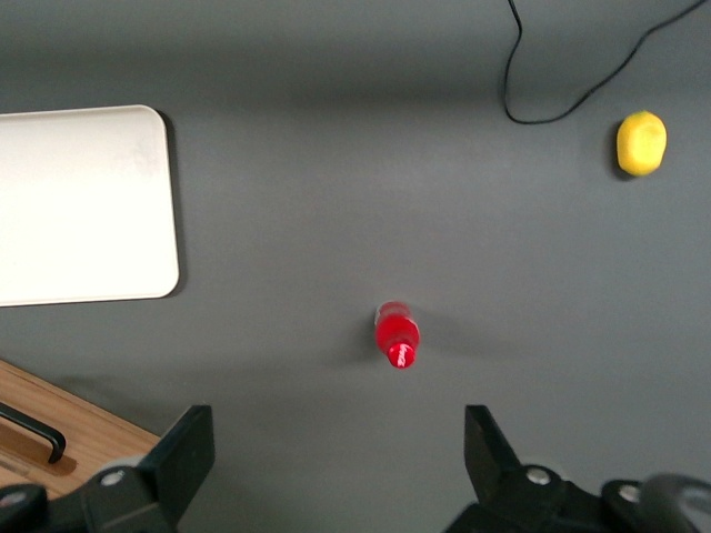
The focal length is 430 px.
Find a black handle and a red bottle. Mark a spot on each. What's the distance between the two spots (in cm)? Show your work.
Black handle: at (34, 428), depth: about 49.6 cm
Red bottle: at (397, 337), depth: about 44.9 cm
Difference across the image: about 43.5 cm
Depth difference = 49.6 - 44.9 = 4.7 cm
Total distance = sqrt(difference across the image^2 + depth difference^2) = sqrt(43.5^2 + 4.7^2) = 43.8 cm
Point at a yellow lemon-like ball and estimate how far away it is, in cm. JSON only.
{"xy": [641, 143], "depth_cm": 55.2}
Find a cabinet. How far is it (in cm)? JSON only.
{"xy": [72, 443], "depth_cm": 53.9}
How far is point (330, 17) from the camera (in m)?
0.579
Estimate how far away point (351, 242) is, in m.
0.605
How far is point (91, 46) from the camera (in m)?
0.586
